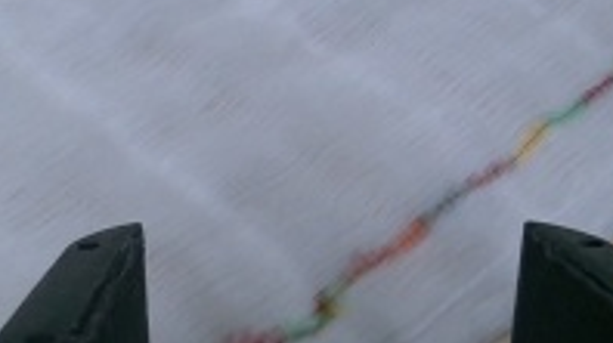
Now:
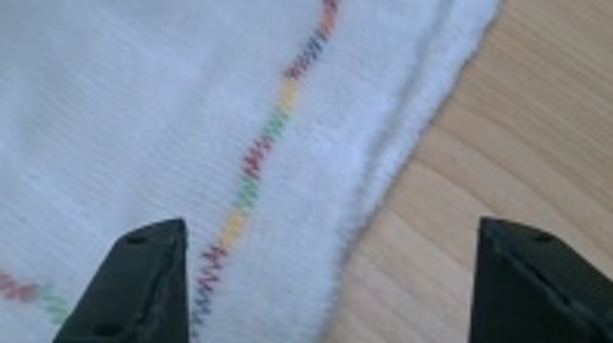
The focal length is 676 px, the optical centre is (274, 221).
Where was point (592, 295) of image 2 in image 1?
on the gripper
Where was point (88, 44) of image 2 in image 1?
out of view
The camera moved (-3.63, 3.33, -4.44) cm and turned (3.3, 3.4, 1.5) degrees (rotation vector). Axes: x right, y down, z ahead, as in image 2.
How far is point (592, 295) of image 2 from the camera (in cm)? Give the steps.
Match in image 1: it moves with the camera, so can't triangulate
Estimated depth ≈ 7.3 cm
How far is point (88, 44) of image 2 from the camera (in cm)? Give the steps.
Match in image 1: out of view, so can't triangulate
Estimated depth ≈ 18.7 cm
